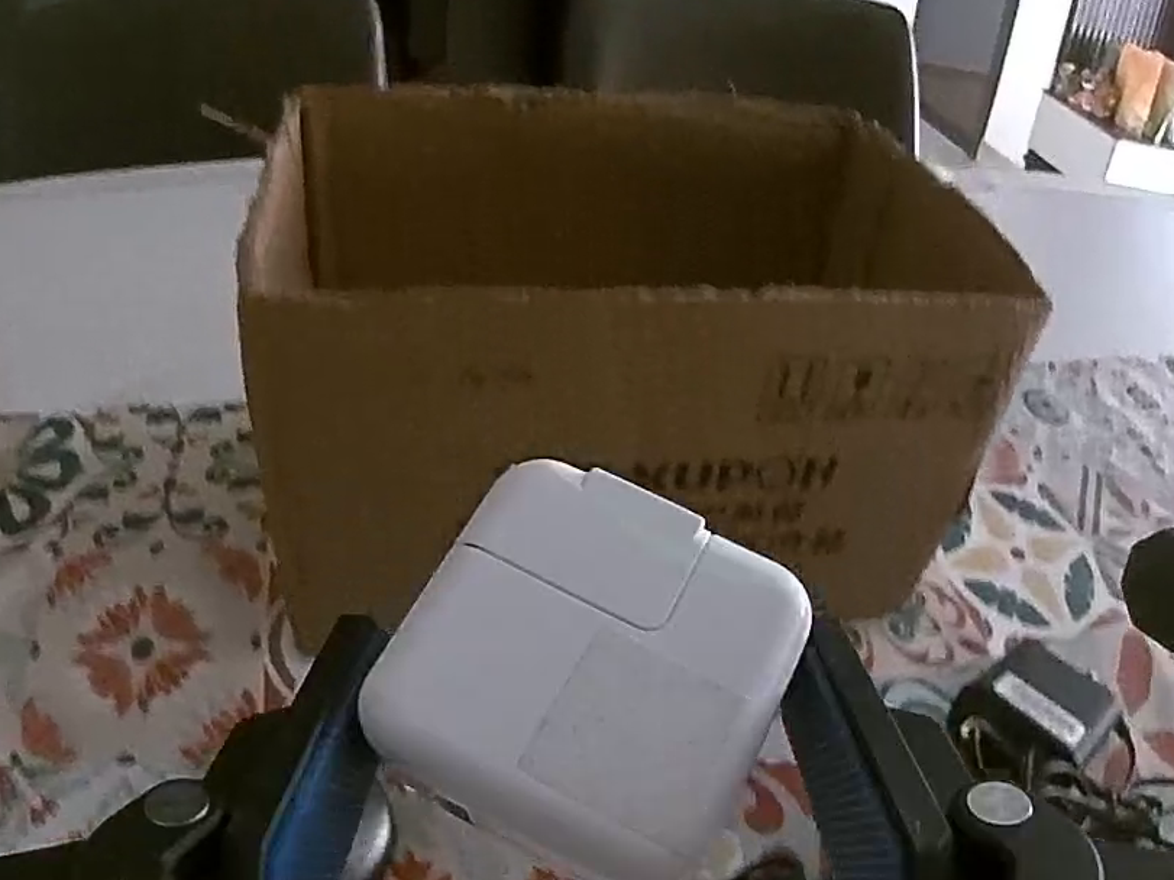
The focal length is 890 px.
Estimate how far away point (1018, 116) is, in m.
2.685
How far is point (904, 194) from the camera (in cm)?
32.5
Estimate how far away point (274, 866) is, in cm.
7.1
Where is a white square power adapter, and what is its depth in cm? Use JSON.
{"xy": [588, 692], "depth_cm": 9.5}
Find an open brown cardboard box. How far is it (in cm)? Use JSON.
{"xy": [637, 411], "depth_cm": 23.9}
